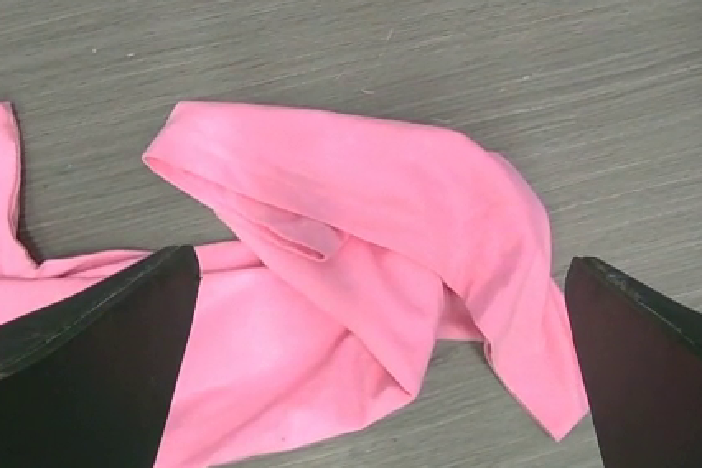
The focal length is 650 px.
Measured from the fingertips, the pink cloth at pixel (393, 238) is 223 mm away.
